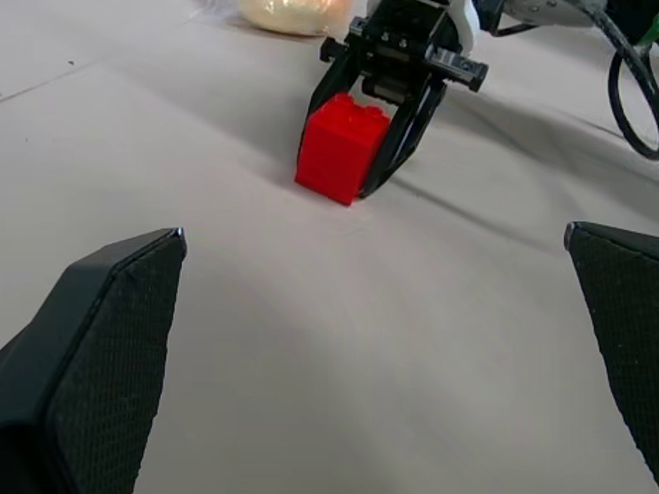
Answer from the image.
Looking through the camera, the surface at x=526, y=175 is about 32.9 cm away.
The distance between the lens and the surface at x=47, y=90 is 29.8 cm.
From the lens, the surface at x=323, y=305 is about 21.9 cm away.
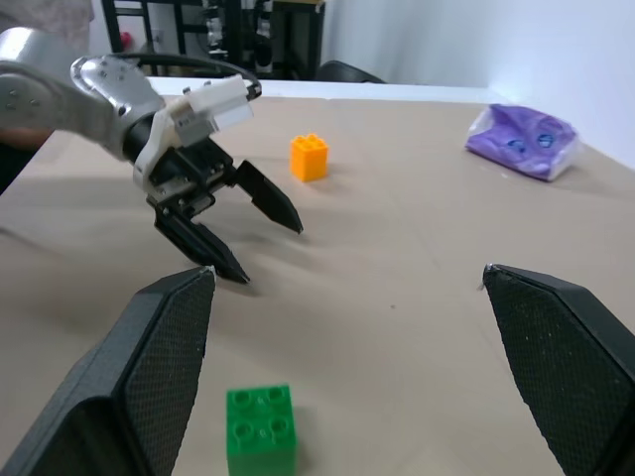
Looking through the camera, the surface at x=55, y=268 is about 29.6 cm away.
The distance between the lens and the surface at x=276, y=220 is 34.4 cm.
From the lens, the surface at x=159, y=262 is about 30.9 cm away.
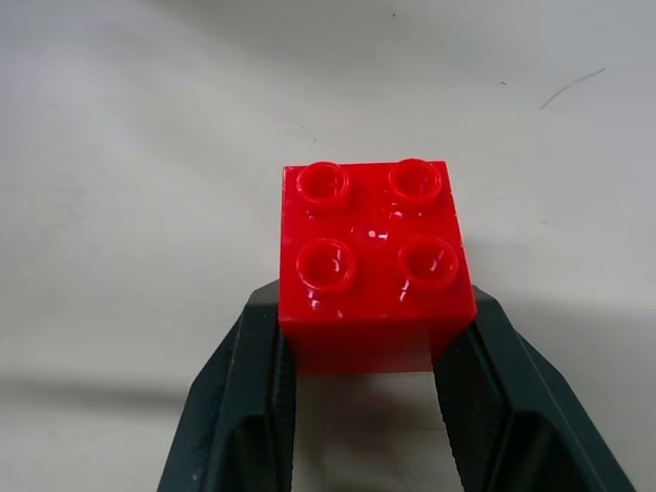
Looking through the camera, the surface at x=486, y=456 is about 6.4 cm away.
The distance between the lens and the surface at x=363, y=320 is 6.6 cm.
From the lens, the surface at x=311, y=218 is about 7.6 cm away.
